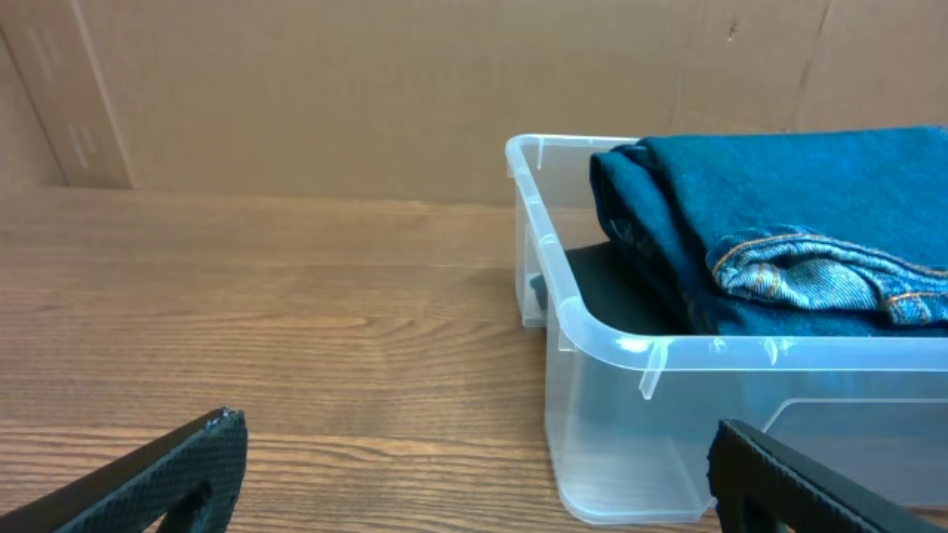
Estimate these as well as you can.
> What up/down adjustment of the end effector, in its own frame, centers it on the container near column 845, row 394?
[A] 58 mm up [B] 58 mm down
[B] 58 mm down
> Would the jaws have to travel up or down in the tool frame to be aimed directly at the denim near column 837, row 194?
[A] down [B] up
[A] down
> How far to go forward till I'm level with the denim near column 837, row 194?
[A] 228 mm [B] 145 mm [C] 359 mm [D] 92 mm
[A] 228 mm
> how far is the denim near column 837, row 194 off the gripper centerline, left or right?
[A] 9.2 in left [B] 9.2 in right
[B] 9.2 in right
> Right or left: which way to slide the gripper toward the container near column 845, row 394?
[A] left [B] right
[B] right
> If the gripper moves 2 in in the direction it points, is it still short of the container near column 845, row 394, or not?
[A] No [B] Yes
[B] Yes
